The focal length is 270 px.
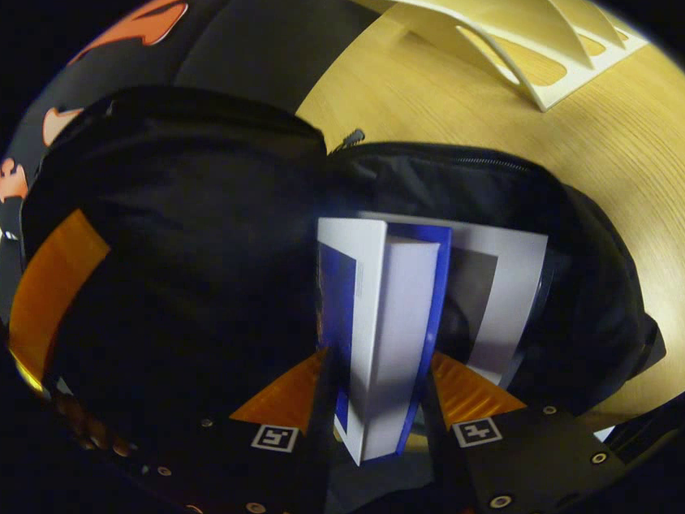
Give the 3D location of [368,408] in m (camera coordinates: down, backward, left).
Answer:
(0.075, -0.097, -0.010)

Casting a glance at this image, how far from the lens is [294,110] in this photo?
517 millimetres

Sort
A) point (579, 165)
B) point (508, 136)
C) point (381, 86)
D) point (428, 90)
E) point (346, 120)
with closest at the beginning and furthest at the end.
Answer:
point (579, 165) < point (508, 136) < point (428, 90) < point (381, 86) < point (346, 120)

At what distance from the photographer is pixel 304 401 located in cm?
8.5

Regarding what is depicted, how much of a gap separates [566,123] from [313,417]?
0.888 ft

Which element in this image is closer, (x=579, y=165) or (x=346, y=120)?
(x=579, y=165)

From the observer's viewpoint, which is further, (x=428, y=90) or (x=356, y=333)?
(x=428, y=90)

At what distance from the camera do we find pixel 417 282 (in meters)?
0.088

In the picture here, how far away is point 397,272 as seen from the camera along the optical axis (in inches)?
3.31

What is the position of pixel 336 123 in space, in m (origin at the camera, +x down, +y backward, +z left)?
(-0.261, -0.400, 0.015)

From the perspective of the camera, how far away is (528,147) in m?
0.158

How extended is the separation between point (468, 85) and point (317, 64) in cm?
37.3

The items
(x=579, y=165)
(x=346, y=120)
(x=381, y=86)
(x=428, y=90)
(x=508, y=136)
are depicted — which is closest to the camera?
(x=579, y=165)

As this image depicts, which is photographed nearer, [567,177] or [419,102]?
[567,177]

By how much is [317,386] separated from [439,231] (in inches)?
3.38

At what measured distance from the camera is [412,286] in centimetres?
8.8

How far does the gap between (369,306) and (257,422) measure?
0.062 metres

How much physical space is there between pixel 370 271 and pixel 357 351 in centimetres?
4.1

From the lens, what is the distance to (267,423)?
0.068 m

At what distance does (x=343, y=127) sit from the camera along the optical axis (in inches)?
15.04

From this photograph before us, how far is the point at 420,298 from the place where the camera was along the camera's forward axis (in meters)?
0.090

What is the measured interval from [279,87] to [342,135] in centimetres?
23.1

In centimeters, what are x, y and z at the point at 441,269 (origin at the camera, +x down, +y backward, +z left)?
(0.5, -8.7, -3.5)
